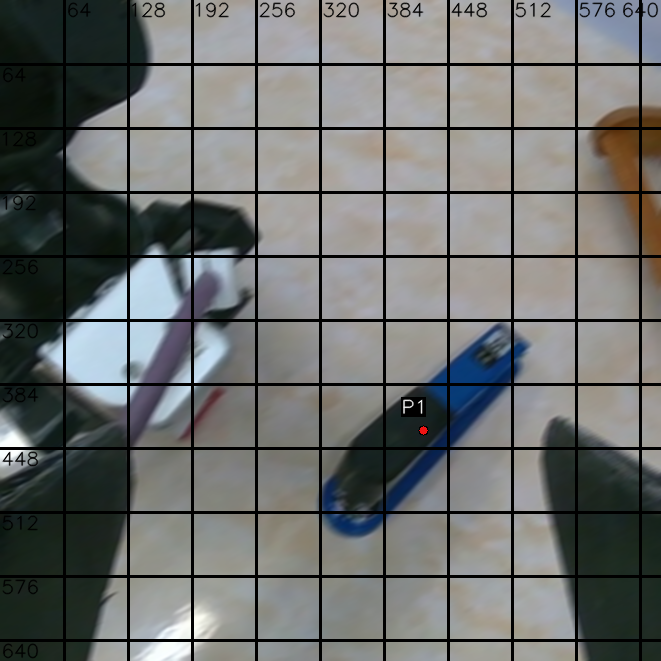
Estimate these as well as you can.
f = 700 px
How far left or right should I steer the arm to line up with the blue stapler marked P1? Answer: Right: 3.7 centimetres
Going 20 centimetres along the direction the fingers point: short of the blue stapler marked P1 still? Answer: No
